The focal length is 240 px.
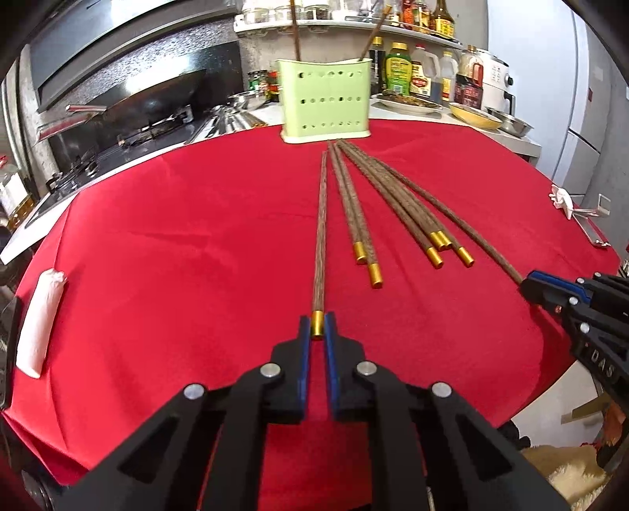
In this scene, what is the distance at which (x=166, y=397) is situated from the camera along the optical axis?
10.4cm

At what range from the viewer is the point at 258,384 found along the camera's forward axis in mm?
70

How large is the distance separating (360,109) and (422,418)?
0.39 meters

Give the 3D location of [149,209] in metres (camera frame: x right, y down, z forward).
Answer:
(-0.198, -0.067, 0.237)

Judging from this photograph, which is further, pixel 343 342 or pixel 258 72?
pixel 258 72

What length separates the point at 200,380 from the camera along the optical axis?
0.11m

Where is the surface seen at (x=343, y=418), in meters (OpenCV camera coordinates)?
(0.009, 0.048, 0.065)

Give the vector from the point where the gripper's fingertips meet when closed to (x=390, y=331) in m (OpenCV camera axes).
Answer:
(0.044, 0.003, 0.000)

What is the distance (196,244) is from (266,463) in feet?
0.56

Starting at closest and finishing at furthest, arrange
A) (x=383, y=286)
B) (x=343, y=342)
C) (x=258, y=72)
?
(x=343, y=342)
(x=383, y=286)
(x=258, y=72)

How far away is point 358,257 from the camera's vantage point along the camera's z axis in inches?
6.46

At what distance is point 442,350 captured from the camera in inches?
4.70

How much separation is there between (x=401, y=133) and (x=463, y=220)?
260mm

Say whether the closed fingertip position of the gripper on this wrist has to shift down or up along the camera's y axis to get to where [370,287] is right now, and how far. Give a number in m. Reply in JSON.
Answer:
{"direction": "up", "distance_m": 0.021}

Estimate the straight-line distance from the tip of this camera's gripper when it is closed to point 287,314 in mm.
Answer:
20

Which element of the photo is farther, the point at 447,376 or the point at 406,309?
the point at 406,309

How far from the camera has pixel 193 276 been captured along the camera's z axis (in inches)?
6.47

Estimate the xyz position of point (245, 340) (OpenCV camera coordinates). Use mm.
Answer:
(-39, 43, 131)

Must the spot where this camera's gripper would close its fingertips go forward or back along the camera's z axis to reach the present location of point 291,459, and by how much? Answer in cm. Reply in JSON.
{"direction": "back", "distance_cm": 4.4}

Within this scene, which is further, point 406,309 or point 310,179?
point 310,179

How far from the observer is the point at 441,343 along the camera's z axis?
0.12 metres

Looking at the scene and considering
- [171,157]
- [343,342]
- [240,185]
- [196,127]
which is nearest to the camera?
[343,342]

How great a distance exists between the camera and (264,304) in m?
0.15

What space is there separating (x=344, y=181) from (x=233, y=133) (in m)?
0.30

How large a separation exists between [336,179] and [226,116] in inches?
20.62

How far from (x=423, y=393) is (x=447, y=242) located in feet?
0.45

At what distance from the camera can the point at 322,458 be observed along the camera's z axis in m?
0.09
